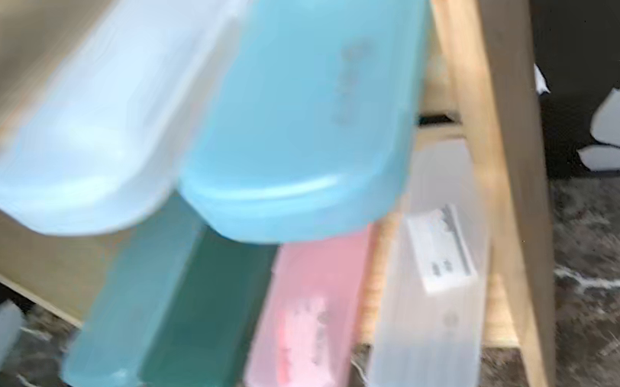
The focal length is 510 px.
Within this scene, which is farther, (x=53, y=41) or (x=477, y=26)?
(x=53, y=41)

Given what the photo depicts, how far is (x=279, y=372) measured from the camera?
14.80 inches

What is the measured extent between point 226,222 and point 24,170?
0.306 ft

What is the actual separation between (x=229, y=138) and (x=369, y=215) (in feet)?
0.187

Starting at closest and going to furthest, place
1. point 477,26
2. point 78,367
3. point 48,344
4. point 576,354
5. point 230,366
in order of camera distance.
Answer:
1. point 477,26
2. point 230,366
3. point 78,367
4. point 576,354
5. point 48,344

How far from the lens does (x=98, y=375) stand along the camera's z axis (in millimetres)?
450

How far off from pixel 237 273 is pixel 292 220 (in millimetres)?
292

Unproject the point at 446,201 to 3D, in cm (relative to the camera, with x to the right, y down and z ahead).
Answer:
(11.0, 0.7, 39.6)

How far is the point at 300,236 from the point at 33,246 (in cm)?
37.1

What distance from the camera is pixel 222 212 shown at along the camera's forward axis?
167 mm

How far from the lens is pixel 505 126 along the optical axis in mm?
205

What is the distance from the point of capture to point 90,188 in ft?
0.642

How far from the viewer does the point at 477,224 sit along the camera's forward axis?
0.372 m

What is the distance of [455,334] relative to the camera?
0.331 m

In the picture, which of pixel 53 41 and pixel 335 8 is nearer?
pixel 335 8

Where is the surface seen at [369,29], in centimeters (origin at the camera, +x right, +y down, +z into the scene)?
(2.3, -5.4, 18.4)

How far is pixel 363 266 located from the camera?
0.397 metres

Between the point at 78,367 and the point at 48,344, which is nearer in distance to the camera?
the point at 78,367

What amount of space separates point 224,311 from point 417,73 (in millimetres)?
300

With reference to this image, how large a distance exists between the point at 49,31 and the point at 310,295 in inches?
8.94

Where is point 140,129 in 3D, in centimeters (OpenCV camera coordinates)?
(-5.7, -2.1, 20.3)

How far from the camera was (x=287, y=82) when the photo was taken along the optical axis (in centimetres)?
18.5

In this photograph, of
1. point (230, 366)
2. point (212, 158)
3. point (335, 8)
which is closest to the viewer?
point (212, 158)
